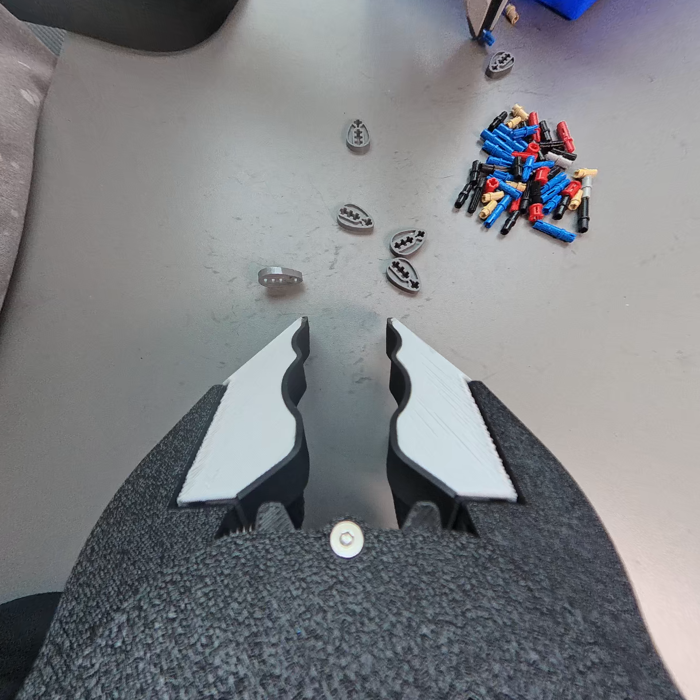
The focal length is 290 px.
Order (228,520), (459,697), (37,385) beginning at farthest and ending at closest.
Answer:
(37,385), (228,520), (459,697)

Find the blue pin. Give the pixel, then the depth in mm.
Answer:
(487, 37), 210 mm

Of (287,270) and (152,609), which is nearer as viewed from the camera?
(152,609)

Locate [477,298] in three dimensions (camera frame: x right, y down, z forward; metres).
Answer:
(0.072, -0.030, 0.167)

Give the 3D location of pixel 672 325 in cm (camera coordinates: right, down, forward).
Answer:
(18.2, -1.4, 16.5)

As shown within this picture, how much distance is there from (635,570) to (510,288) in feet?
0.480

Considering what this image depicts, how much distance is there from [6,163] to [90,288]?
0.244 feet

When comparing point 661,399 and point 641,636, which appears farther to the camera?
point 661,399

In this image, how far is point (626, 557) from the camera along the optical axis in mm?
137

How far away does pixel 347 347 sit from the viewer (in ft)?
0.521

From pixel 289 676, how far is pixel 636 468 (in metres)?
0.186

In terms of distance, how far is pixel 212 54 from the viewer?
0.207 metres

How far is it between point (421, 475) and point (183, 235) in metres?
0.183

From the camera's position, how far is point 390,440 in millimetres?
75

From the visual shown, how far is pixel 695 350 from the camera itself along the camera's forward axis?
162 mm

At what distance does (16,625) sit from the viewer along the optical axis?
0.370ft

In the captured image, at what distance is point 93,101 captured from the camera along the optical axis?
0.638 feet

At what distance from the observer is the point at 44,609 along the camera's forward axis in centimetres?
11.8
